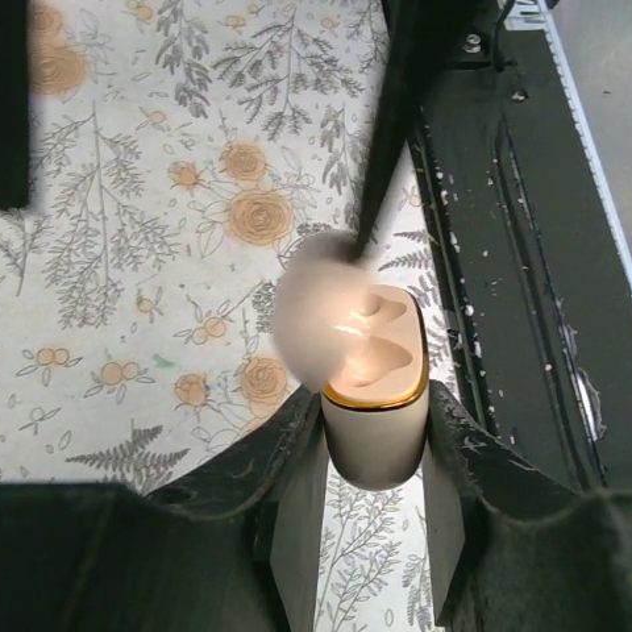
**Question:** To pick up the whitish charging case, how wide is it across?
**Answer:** 2.0 cm

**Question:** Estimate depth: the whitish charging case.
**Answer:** 10.8 cm

